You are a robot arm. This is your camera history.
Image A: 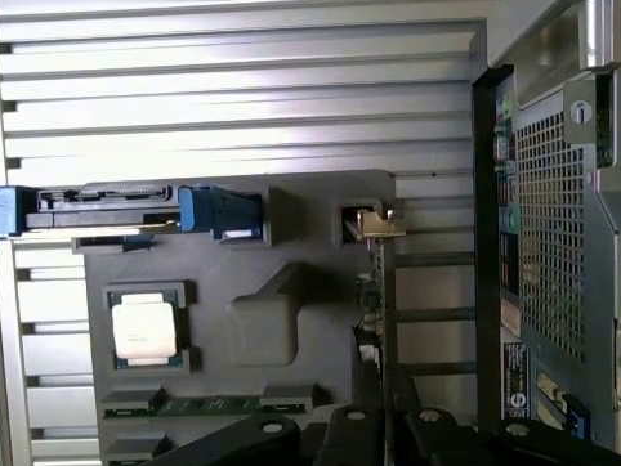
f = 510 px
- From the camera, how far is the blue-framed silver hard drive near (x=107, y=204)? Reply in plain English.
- I'd say 20.8 cm.
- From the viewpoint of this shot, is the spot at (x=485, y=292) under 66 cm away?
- Yes.
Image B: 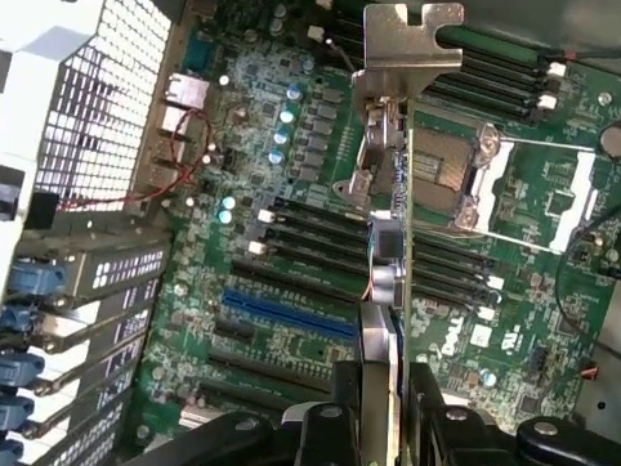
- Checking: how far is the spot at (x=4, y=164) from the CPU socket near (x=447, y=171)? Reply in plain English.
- approx 23.6 cm
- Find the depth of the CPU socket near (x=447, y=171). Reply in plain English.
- 31.8 cm, roughly.
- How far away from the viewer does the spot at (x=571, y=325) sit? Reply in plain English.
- The spot at (x=571, y=325) sits about 31.1 cm away.
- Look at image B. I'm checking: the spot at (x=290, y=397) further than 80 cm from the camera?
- No.
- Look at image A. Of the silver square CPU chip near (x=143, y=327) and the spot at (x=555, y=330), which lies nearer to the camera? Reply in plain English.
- Should be the spot at (x=555, y=330).
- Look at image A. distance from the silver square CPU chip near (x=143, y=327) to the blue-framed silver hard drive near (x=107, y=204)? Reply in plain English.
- Around 16.8 cm, point to point.
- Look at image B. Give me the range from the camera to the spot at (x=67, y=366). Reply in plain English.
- It's about 24.6 cm away.
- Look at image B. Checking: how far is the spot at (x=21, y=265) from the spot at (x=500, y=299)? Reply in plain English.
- About 26.0 cm apart.
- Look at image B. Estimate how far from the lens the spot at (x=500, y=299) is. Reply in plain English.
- Its depth is about 31.2 cm.
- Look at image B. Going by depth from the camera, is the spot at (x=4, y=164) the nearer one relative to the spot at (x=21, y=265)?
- Yes.
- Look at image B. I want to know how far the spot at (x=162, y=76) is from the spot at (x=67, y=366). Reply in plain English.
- Just about 16.5 cm.
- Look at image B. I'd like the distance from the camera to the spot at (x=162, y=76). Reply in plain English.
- 29.8 cm, roughly.
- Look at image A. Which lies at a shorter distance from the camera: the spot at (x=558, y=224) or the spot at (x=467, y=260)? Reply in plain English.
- The spot at (x=558, y=224) sits closer.
